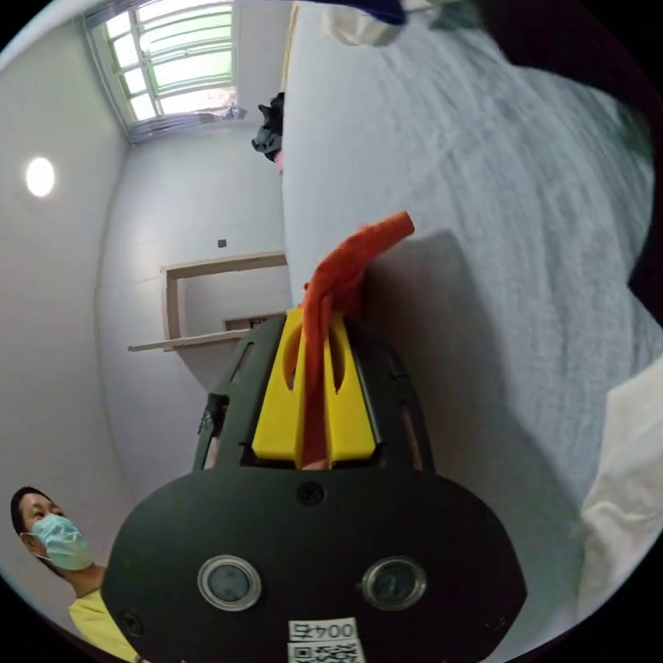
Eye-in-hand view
What is the depth value of the spot at (187, 188)? A rough figure will do. -> 2.6 m
Give me the direct distance from the spot at (174, 238) to the spot at (220, 238). A rough figure will do. -> 0.7 m
From where this photo was taken, how far away is the spot at (220, 238)? A rough figure will do. -> 3.0 m
does the spot at (174, 238) sit further than 4.2 m away from the lens
Yes or no? -> No
I need to know if the spot at (183, 238) is closer than 2 m to the camera. Yes or no? -> No
Based on this photo, what's the distance between the spot at (183, 238) and the spot at (187, 188)? A rough figure will do. -> 0.8 m
